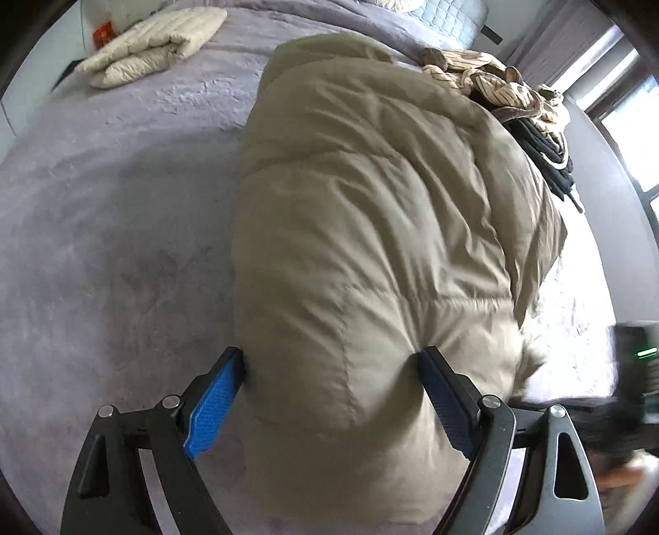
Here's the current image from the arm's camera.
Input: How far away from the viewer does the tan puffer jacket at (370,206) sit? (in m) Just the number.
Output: 0.107
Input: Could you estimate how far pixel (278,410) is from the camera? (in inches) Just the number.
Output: 3.6
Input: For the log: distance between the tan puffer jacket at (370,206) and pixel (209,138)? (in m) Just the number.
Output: 0.270
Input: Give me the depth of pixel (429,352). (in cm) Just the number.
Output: 10.5
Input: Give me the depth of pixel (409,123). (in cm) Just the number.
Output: 12.1
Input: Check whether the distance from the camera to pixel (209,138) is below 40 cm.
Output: Yes
